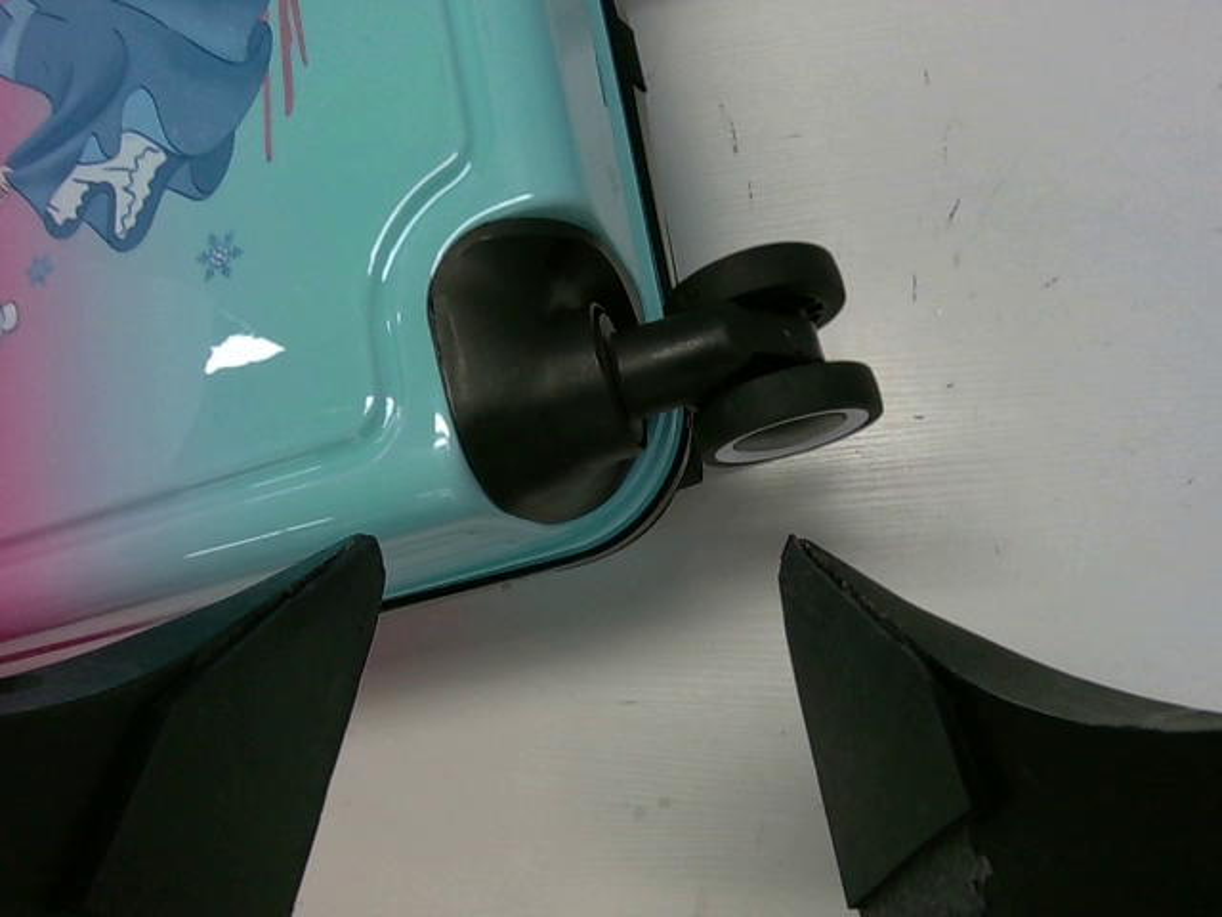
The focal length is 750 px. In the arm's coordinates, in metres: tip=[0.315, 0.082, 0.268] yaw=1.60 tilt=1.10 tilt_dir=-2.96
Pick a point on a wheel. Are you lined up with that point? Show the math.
Wheel: pixel (799, 409)
Going straight down, the gripper lands at: (741, 589)
Gap right in the picture ≈ 0.041 m
Gap up in the picture ≈ 0.041 m
Picture right, in the arm's axes = (cos(yaw), sin(yaw)) = (cos(1.60), sin(1.60)) = (-0.029, 1.000)
Picture up, in the arm's axes = (-sin(yaw), cos(yaw)) = (-1.000, -0.029)
Move = gap right * picture right + gap up * picture up = 0.041 * (-0.029, 1.000) + 0.041 * (-1.000, -0.029) = (-0.042, 0.040) m
Target = tip + move = (0.315, 0.082) + (-0.042, 0.040) = (0.273, 0.122) m
Length of the move = sqrt((-0.042)^2 + 0.040^2) = 0.058 m
Lined up (within 0.02 m)? 0.058 >= 0.02, so no
